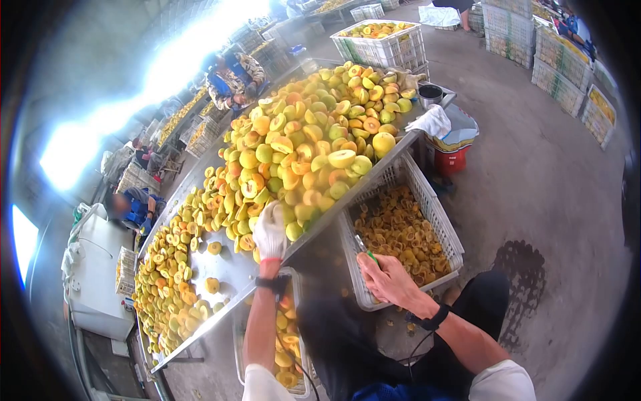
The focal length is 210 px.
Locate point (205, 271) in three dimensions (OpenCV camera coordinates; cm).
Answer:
(-55.1, 31.6, 77.3)

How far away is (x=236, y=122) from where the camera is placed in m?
1.166

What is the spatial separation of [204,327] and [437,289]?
944mm

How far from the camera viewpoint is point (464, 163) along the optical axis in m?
0.857

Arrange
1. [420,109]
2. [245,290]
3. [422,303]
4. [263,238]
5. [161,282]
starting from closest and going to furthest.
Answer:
1. [422,303]
2. [263,238]
3. [245,290]
4. [420,109]
5. [161,282]

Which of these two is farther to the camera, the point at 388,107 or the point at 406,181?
the point at 406,181

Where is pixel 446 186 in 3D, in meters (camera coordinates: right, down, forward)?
(0.605, -0.075, 0.907)

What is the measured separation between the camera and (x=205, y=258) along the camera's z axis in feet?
2.675

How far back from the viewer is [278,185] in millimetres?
699

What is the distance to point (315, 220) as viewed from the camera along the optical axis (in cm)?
57.3

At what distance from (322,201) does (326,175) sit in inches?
3.22

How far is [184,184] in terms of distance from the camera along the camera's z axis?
49.48 inches

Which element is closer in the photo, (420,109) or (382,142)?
(382,142)

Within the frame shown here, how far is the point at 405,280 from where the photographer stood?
11.90 inches

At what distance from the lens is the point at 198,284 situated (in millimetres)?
760

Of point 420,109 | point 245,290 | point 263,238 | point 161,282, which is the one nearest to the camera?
point 263,238

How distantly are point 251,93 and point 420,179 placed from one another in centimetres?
128.2

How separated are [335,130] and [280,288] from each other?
2.022 feet

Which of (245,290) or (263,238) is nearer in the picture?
(263,238)

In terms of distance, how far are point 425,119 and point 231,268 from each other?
2.884 ft

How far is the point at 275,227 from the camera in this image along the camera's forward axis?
1.535ft

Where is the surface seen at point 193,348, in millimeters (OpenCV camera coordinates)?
(-1081, 1191, 1080)

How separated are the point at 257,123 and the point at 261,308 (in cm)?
60.4
